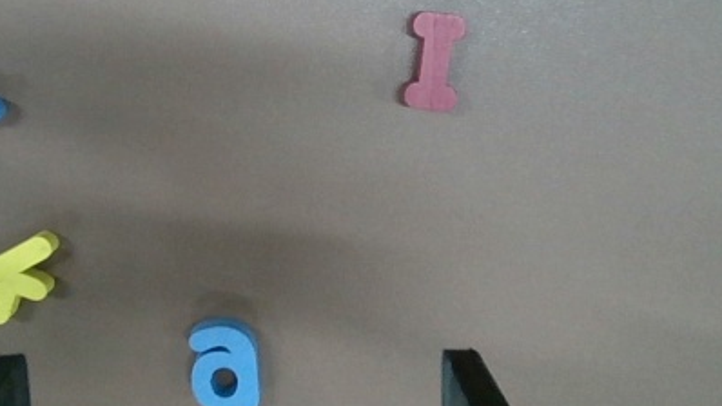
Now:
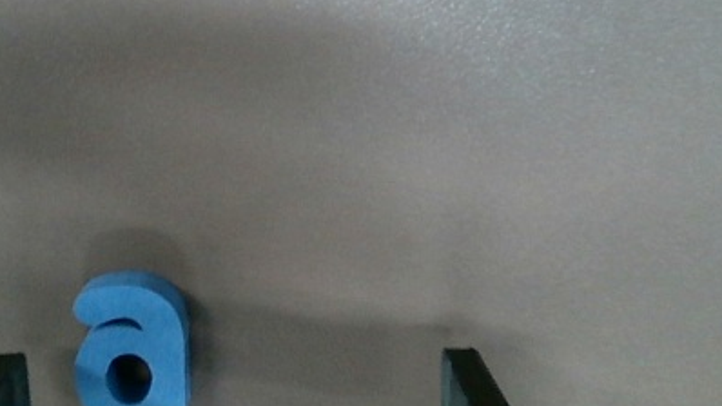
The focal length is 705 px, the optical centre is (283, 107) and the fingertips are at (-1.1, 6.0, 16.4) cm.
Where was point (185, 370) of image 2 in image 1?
[258, 375]
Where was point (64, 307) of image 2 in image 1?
[182, 341]
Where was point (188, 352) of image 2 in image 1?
[258, 364]
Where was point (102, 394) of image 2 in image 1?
[209, 392]
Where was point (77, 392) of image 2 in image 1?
[193, 392]
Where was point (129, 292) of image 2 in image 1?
[221, 331]
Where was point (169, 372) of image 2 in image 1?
[248, 377]
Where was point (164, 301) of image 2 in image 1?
[242, 335]
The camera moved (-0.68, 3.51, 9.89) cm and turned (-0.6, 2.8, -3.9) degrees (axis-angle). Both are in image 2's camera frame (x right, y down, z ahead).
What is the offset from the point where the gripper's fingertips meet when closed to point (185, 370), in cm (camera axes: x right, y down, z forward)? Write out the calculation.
Match in image 1: (258, 375)
Lens distortion: small, but the shift is too small to rely on once the turn is undone
Depth ~ 14.8 cm
Right of the camera = (x - centre x) * depth / focal length = (185 - 283) * 14.8 / 705 = -2.1 cm
Down from the camera = (y - centre y) * depth / focal length = (370 - 107) * 14.8 / 705 = 5.5 cm
Offset = (right, down, depth) - fingertips = (-2.1, 5.5, 14.8) - (-1.1, 6.0, 16.4) = (-1.0, -0.5, -1.6) cm
If I closed now, would that point be between the fingertips? yes
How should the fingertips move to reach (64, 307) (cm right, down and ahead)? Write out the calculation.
Match in image 1: (182, 341)
Lens distortion: small
Corrected for the turn = (182, 341) rotated by (0.6, -2.8, 3.9) degrees = (131, 326)
Parallax in x = 131 - 64 = 67 px
Pixels from centre = 131 - 283 = -152 px
Depth = (focal length * move right - pixels from centre * move ahead) / parallax = (705 * (-0.68) - (-152) * 9.89) / 67 = (-479.4 - (-1503.28)) / 67 = 1023.88 / 67 = 15.3 cm
Right of the camera = (x - centre x) * depth / focal length = (64 - 283) * 15.3 / 705 = -4.8 cm
Down from the camera = (y - centre y) * depth / focal length = (307 - 107) * 15.3 / 705 = 4.3 cm
Offset = (right, down, depth) - fingertips = (-4.8, 4.3, 15.3) - (-1.1, 6.0, 16.4) = (-3.7, -1.7, -1.1) cm
If I closed now, would that point be between the fingertips? no
